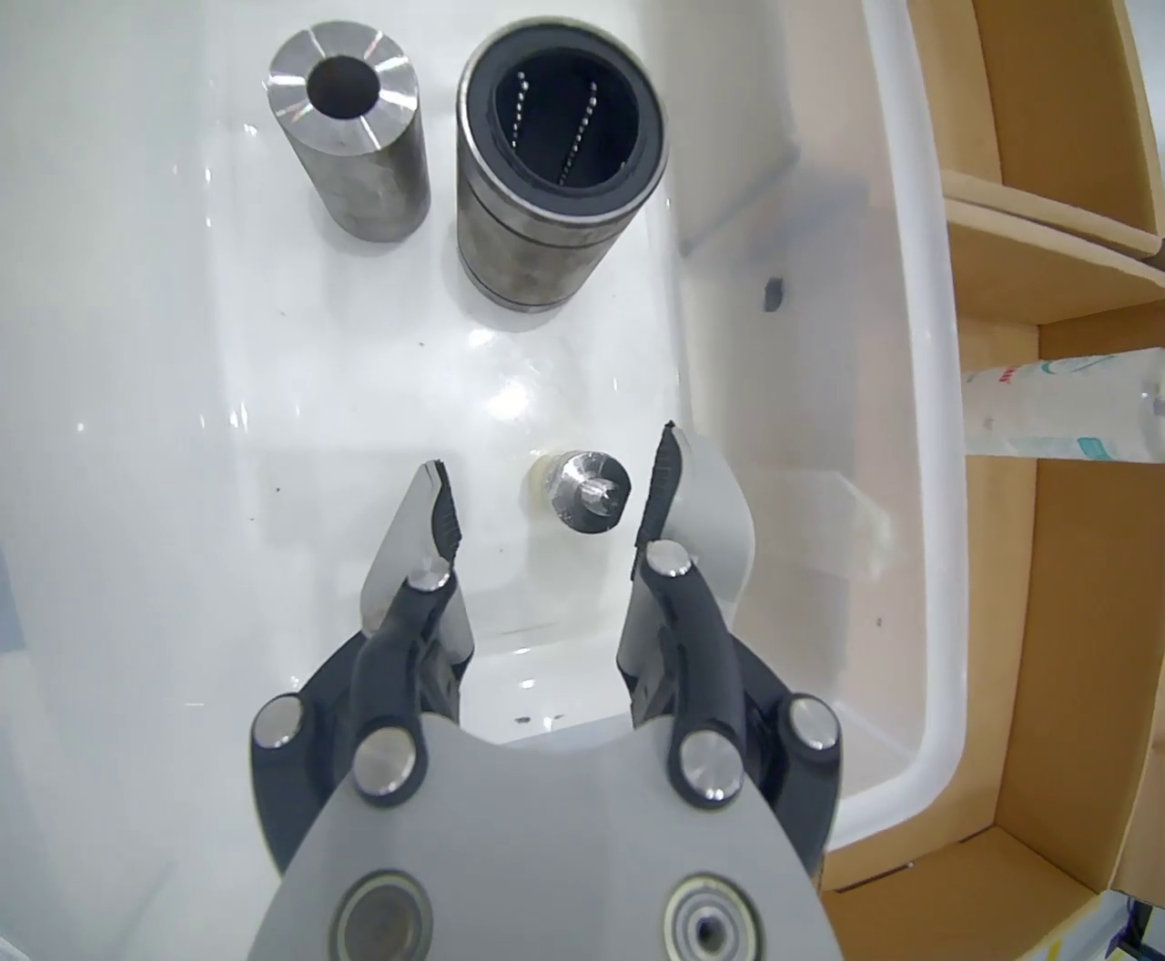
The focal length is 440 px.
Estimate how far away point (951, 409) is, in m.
0.09
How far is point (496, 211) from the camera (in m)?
0.10
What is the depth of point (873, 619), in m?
0.11
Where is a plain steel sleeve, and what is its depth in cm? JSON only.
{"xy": [349, 136], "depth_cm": 10.8}
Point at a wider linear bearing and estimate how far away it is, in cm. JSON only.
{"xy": [555, 166], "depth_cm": 13.0}
